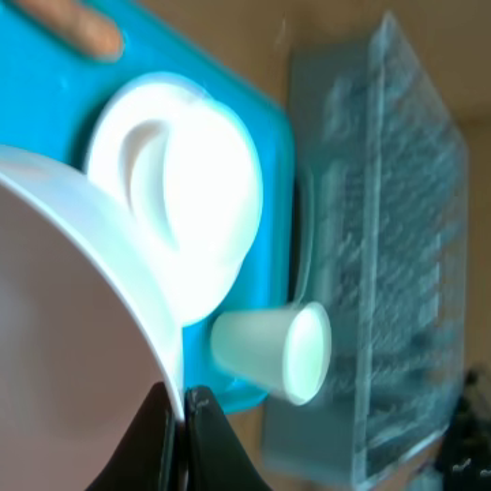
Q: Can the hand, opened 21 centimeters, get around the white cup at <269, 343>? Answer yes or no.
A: Yes.
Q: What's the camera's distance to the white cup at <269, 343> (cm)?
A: 35.1
